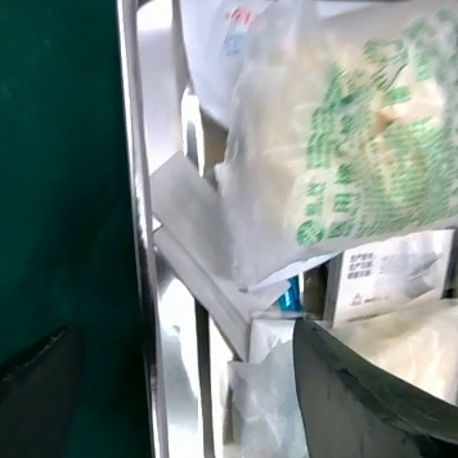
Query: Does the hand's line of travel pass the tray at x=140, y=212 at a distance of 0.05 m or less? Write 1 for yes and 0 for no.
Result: 1
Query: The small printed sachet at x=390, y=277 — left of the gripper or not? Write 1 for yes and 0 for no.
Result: 0
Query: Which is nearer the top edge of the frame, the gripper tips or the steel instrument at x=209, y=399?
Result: the gripper tips
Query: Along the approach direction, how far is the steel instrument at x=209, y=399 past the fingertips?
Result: 0.016 m
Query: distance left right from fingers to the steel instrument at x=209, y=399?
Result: right 0.007 m
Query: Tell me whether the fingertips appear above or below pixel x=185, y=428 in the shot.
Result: above
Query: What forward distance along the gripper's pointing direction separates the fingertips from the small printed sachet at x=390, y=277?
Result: 0.041 m
